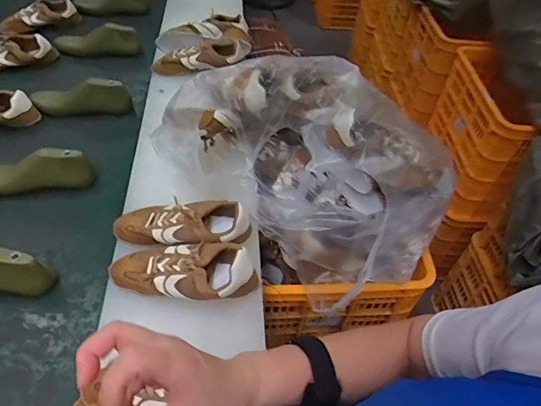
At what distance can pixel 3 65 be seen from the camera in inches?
42.83

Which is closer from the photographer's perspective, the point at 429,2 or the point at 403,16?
the point at 429,2

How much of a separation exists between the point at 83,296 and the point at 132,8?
103.4cm

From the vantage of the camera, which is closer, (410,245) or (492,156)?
(410,245)

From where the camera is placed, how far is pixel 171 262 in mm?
644

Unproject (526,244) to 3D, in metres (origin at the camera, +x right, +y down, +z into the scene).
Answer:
(0.597, 0.097, 0.963)

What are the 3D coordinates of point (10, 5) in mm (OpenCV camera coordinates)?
(-875, -667, 1393)

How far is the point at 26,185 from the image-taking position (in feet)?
2.619

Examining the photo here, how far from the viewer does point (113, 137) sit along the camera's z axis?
35.64 inches

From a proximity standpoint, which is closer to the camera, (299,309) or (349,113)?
(349,113)

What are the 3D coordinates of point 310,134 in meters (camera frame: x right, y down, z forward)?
(0.074, -0.126, 0.764)

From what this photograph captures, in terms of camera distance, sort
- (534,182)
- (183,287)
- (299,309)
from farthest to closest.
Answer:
1. (534,182)
2. (299,309)
3. (183,287)

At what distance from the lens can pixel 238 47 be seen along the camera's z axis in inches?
41.07

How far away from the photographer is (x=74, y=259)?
0.747 m

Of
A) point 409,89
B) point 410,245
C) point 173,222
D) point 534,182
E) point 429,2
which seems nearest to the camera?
point 173,222

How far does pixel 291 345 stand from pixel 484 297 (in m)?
1.113

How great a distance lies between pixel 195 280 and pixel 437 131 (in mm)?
1327

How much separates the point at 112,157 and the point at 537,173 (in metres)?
0.962

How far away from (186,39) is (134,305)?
714 mm

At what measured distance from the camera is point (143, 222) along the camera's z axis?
69.4cm

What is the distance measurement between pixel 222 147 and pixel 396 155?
1.150ft

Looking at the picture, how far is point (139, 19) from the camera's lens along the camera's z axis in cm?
138.8

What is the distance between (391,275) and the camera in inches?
28.49
